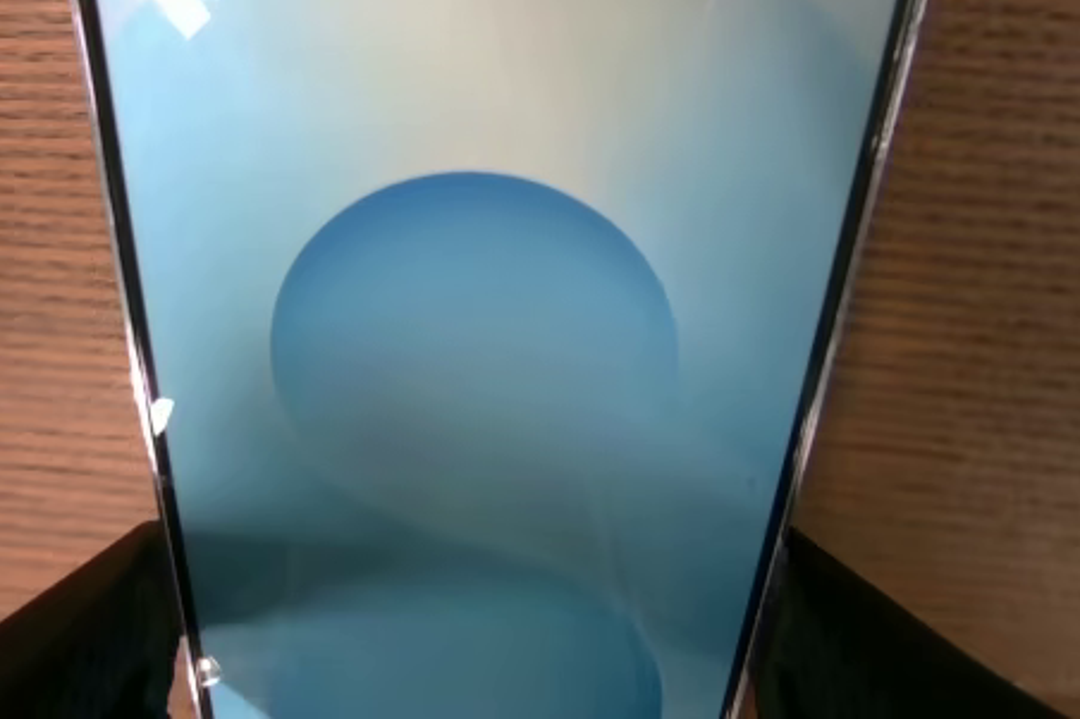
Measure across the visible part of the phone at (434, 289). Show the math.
Real size ≈ 7.4 cm
Edge pixels: (123, 289), (844, 289)
Apparent size = 844 − 123 = 721 px
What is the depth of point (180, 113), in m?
0.074
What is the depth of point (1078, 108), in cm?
7.6
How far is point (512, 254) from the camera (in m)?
0.078
